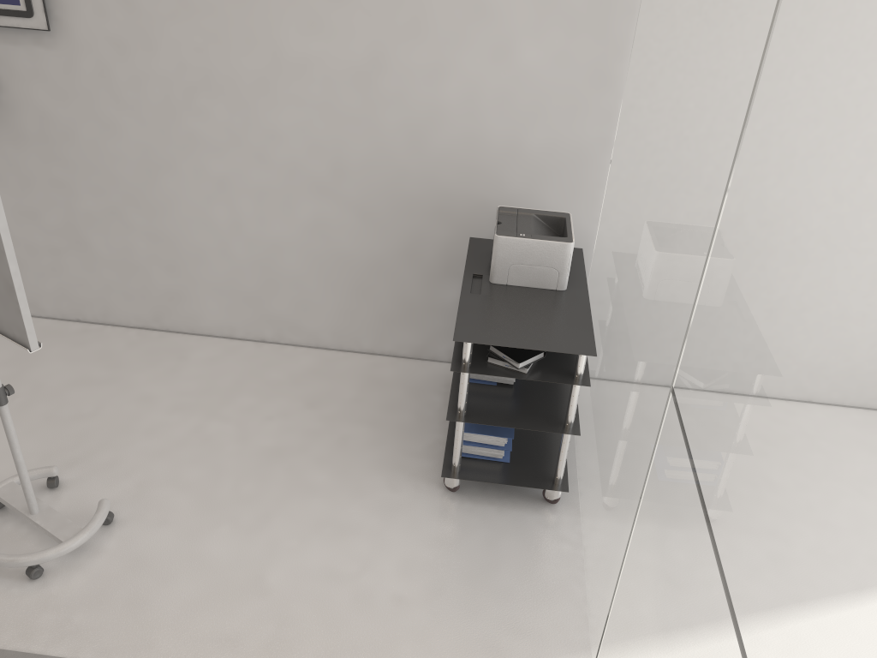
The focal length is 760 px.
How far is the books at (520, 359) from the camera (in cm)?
314.6
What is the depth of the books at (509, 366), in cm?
316.6
